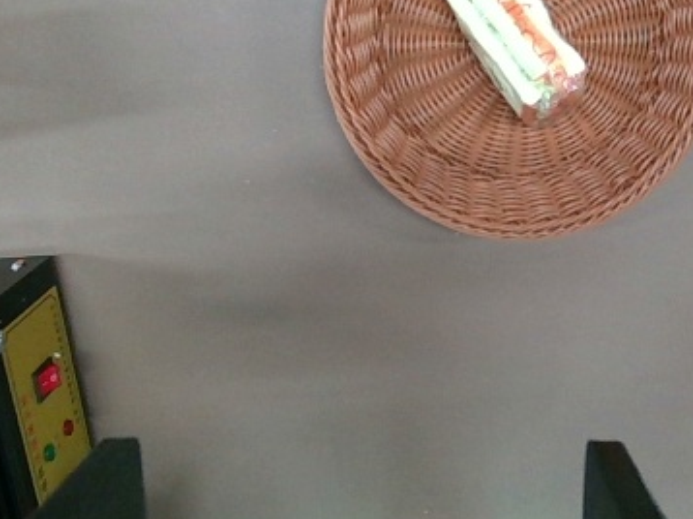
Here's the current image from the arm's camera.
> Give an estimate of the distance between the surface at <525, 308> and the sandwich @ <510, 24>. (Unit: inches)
10.4 inches
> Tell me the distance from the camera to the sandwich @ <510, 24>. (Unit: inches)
18.8 inches
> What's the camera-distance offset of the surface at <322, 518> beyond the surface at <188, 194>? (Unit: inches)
3.9 inches
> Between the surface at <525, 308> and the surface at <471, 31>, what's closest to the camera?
the surface at <471, 31>
